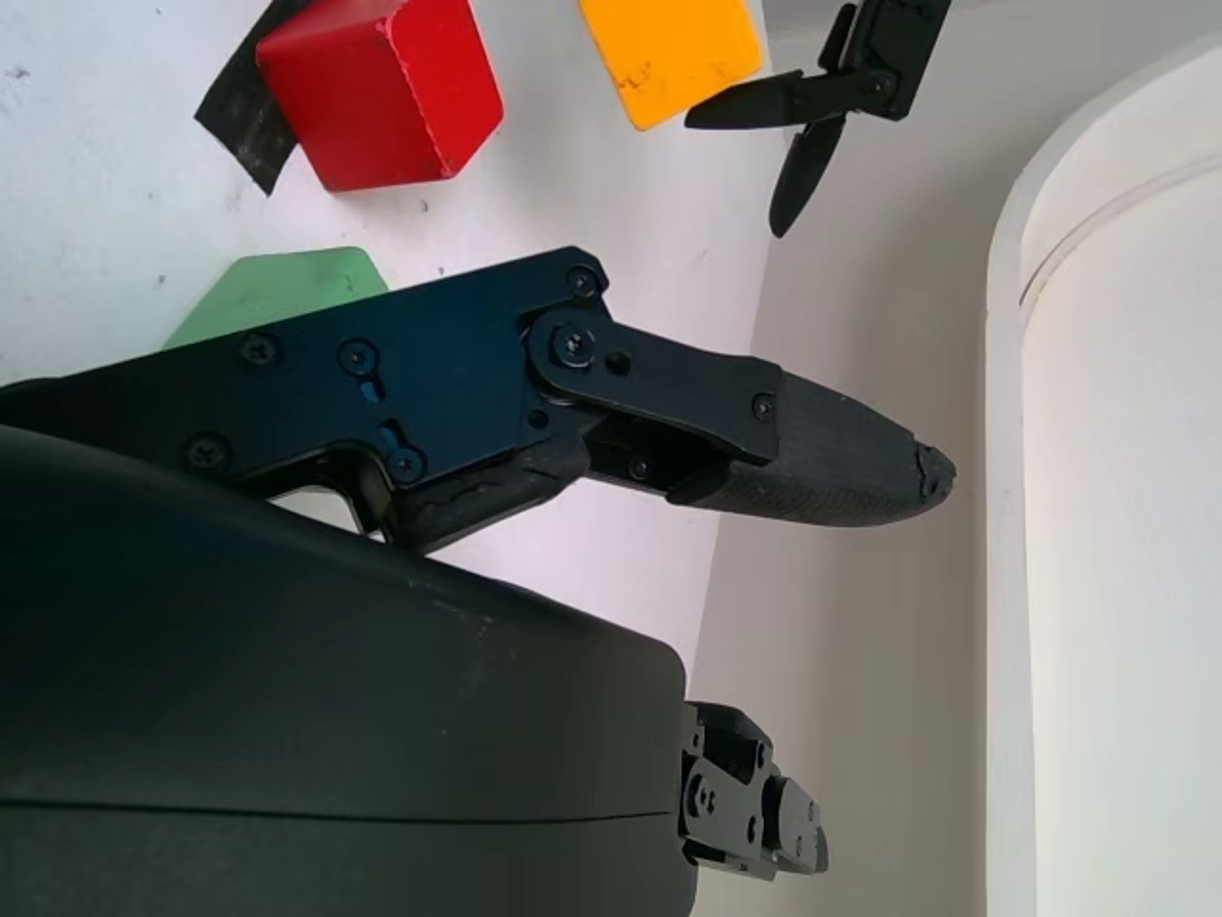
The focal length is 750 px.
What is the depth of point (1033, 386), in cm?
113.0
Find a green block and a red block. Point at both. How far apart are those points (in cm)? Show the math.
Green block: at (264, 287), depth ≈ 20.3 cm
Red block: at (384, 85), depth ≈ 21.0 cm
Difference across the image ≈ 6.6 cm
Depth difference = 21.0 - 20.3 = 0.7 cm
Total distance = √(difference across the image² + depth difference²) = √(6.6² + 0.7²) = 6.6 cm
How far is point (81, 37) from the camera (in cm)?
17.5
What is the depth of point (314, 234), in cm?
24.7
